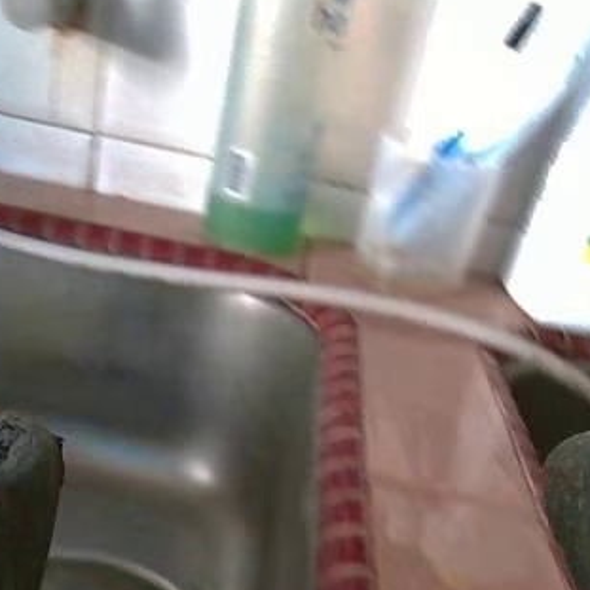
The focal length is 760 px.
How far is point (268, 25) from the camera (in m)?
0.395
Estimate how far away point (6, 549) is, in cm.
7.9
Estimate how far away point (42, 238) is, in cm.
42.7
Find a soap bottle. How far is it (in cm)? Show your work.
Position in the image: (296, 2)
Edges: (226, 92), (321, 109)
Size in pixels = √((321 − 226)² + (109 − 92)²) = 97 px
Actual size ≈ 5.3 cm
Distance from the camera = focal length × actual size / size in pixels = 760 × 5.3 / 97 = 41.5 cm
